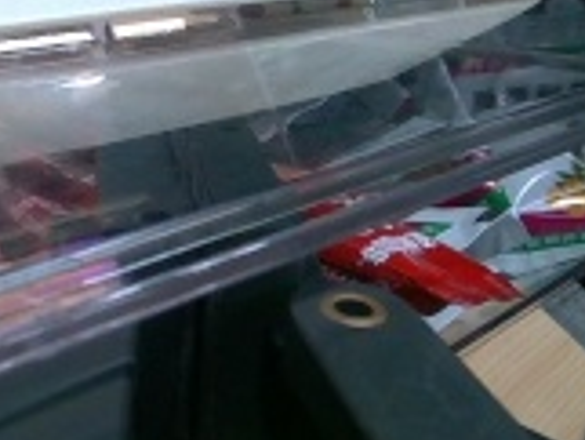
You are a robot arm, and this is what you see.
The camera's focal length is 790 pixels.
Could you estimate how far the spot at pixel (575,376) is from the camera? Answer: 22.4in
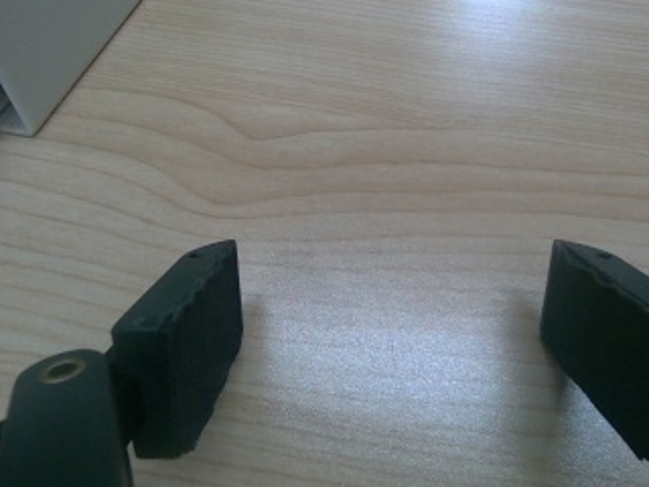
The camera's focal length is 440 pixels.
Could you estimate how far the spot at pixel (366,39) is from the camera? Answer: 6.3in
